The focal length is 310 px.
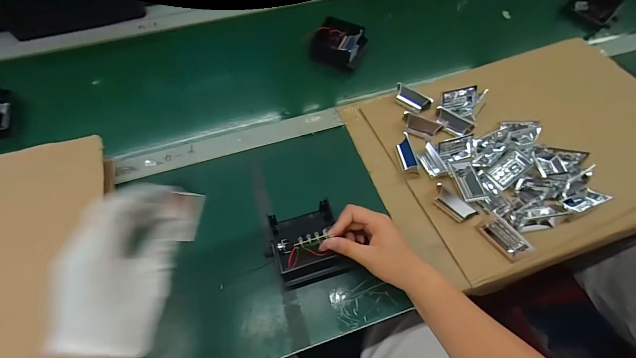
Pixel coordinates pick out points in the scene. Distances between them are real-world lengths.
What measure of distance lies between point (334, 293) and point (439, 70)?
36.63 inches

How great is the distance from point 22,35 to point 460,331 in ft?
2.928

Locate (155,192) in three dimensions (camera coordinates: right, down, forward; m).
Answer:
(-0.132, 0.011, 0.250)

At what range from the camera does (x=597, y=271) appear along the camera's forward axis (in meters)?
0.662

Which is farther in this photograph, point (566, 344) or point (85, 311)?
point (566, 344)

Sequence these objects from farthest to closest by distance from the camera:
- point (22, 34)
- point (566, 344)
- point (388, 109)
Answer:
point (566, 344) > point (22, 34) > point (388, 109)

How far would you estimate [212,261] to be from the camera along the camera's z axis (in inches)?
18.20

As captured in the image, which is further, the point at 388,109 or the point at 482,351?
the point at 388,109

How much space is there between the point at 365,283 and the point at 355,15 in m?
0.947

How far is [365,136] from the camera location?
1.693ft

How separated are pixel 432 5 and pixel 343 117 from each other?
27.67 inches

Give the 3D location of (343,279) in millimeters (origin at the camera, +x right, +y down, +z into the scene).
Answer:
(33, 133, 408)

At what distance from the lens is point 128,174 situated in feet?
1.554

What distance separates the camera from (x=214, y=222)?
0.480 metres

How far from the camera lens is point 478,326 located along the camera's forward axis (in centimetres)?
34.7

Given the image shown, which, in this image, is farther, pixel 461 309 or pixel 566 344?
pixel 566 344

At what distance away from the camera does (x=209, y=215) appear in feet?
1.572

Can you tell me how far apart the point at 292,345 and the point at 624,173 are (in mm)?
792

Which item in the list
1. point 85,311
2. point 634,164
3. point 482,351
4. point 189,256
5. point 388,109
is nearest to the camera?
point 85,311

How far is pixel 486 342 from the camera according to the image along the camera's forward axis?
1.122 ft

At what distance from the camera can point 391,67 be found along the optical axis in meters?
1.132

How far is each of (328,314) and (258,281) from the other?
14.1 cm

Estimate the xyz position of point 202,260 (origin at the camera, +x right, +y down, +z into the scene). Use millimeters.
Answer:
(-171, 120, 455)
